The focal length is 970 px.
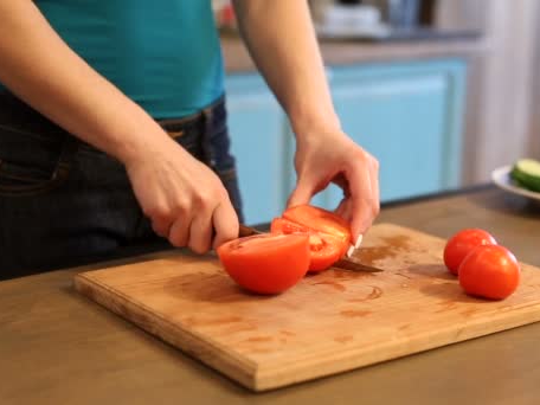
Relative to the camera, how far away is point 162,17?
1329 mm

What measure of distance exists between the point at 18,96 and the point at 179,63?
272 millimetres

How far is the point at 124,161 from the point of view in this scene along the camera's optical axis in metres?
1.10

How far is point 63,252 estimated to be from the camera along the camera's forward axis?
1.32 meters

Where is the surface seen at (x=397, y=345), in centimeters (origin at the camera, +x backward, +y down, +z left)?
(-90, 13, -12)

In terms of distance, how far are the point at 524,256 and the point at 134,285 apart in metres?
0.52

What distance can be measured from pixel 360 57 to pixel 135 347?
2.05m

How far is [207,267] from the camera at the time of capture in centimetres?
113

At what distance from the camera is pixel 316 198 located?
2835 millimetres

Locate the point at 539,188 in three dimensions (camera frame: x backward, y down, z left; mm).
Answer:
(-1482, -21, -411)

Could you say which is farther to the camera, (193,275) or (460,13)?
(460,13)

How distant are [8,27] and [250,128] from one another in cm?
161

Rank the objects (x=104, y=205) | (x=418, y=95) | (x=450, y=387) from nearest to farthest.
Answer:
(x=450, y=387), (x=104, y=205), (x=418, y=95)

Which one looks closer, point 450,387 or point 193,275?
point 450,387

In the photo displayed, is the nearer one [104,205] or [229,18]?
[104,205]

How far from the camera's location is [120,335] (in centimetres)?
94

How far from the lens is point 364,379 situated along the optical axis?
2.80 ft

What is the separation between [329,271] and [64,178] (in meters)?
0.39

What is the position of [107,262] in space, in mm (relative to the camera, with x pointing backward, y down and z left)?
(-1188, 73, 198)

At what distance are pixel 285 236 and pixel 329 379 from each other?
0.77 feet

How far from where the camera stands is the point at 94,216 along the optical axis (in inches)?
51.2

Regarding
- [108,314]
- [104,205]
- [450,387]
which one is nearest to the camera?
[450,387]

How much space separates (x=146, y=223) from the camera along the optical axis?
1.34m
